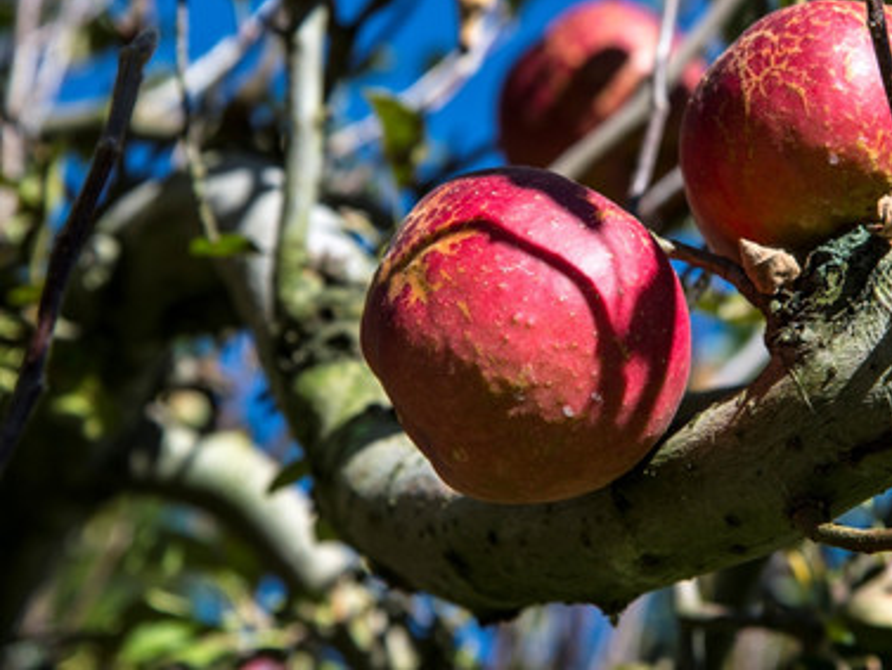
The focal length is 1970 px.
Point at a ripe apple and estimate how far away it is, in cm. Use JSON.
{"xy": [526, 335], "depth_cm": 45.2}
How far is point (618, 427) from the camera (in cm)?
46.0
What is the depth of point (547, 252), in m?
0.460
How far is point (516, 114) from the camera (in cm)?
81.6
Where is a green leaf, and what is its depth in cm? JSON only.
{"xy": [398, 133], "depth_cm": 71.7}
